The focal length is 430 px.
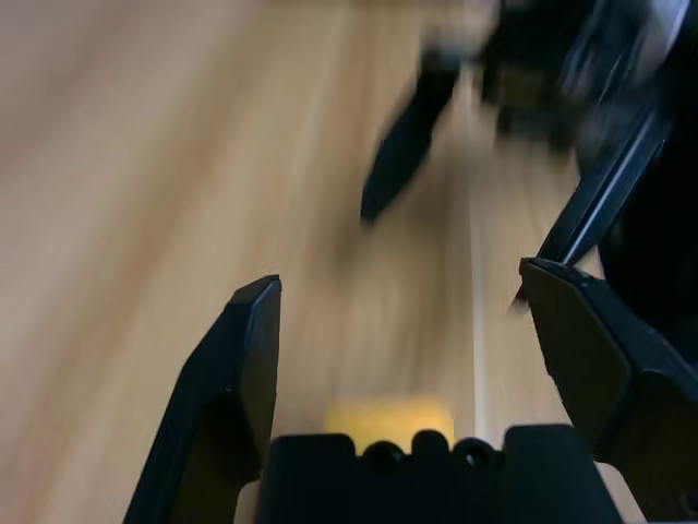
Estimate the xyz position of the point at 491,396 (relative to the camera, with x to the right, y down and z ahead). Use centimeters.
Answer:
(8.4, 7.7, 25.3)

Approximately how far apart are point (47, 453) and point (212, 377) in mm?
217

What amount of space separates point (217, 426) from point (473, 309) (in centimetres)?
23.5

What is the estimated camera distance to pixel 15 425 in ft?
0.766

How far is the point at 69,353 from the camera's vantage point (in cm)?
25.6

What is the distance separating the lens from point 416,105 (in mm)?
206

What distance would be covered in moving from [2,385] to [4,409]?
0.015 metres

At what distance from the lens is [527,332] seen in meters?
0.276

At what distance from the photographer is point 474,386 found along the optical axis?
256mm

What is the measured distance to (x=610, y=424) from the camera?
79 mm

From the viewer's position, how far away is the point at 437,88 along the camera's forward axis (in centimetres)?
20.8

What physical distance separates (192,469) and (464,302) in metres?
0.244

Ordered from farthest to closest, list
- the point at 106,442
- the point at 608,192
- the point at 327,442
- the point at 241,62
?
1. the point at 241,62
2. the point at 106,442
3. the point at 608,192
4. the point at 327,442

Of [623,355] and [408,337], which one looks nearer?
[623,355]

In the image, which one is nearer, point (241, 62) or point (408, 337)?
point (408, 337)

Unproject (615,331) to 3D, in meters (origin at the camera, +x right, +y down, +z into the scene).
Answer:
(0.049, 0.012, 0.079)

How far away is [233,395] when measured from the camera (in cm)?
7.5

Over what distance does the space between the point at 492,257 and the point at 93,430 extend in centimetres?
27.1

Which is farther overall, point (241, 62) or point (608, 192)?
point (241, 62)

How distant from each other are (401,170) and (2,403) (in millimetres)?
254

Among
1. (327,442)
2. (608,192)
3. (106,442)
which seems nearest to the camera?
(327,442)

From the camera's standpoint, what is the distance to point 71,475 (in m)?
0.221

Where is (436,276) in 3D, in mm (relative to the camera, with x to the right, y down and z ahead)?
(60, 8, 298)
